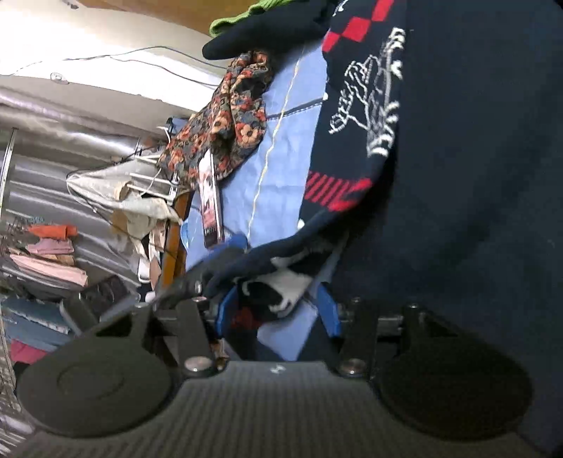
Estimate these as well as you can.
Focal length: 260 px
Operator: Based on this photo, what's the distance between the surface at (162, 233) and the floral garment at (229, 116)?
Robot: Straight line: 19.9 inches.
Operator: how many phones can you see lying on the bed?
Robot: one
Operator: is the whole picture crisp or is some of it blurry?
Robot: some of it is blurry
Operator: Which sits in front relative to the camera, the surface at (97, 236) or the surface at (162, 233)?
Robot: The surface at (162, 233) is closer to the camera.
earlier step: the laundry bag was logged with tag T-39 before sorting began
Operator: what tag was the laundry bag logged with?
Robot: T-39
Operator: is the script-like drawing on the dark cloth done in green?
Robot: no, it's white
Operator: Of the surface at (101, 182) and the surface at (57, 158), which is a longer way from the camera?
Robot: The surface at (57, 158) is deeper.
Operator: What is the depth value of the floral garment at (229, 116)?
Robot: I'd estimate 15.2 inches.
